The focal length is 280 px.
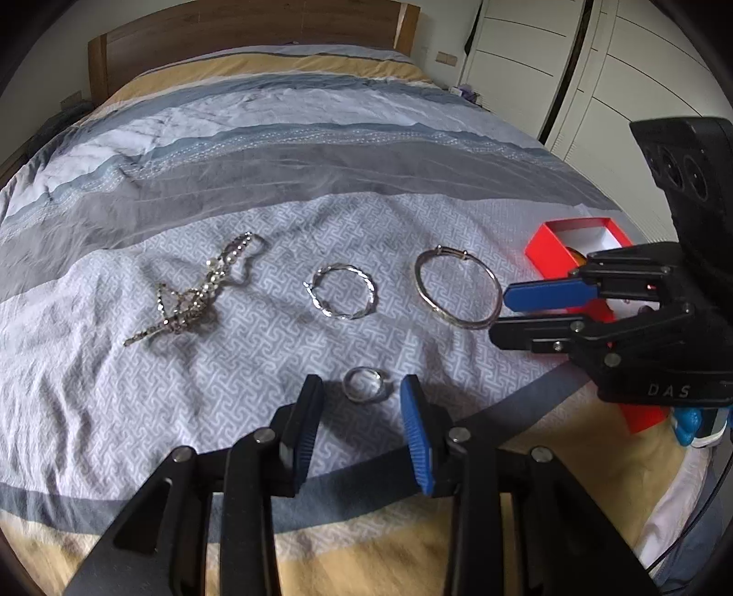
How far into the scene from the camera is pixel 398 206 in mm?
222

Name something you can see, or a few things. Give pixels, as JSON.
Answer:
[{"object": "wooden headboard", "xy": [237, 41]}, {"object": "small ring", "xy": [364, 384]}, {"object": "twisted bangle", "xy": [343, 293]}, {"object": "thin large bangle", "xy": [459, 286]}, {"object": "red box", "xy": [566, 242]}, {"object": "chain necklace", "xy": [202, 293]}]

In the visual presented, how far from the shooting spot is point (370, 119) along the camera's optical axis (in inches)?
15.89

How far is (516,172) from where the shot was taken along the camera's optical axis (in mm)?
362

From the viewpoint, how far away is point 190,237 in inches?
6.75

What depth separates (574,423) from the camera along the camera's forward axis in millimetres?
134

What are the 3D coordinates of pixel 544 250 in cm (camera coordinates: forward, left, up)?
(20.5, -15.8, 5.1)

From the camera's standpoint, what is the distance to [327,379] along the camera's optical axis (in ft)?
0.427

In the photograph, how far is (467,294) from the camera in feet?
0.605

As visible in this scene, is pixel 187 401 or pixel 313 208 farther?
pixel 313 208

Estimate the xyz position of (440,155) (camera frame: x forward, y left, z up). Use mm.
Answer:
(332, -105, 207)

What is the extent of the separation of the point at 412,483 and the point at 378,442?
0.025 meters

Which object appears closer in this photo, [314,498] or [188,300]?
[314,498]

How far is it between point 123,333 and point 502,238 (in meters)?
0.302

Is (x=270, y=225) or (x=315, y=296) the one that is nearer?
(x=315, y=296)

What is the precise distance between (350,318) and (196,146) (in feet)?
1.088

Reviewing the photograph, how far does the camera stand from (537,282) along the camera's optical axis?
0.145 metres

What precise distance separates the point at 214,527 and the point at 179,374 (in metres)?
0.076
